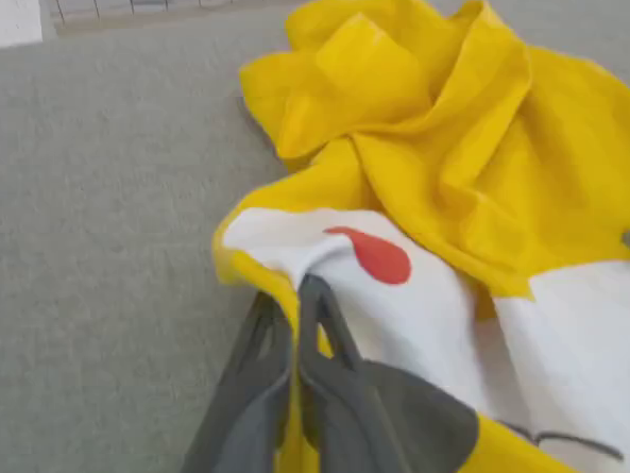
**Which is further into the scene, the point at (x=4, y=142) or the point at (x=247, y=18)? Tell me briefly.**
My answer is the point at (x=247, y=18).

**From the camera, how far is the garment at (x=555, y=157)? Round it. Tell me briefly.**
The depth is 8 in.

**Which is the far one, the point at (x=66, y=121) or the point at (x=192, y=369)? Tell me briefly.**
The point at (x=66, y=121) is farther.

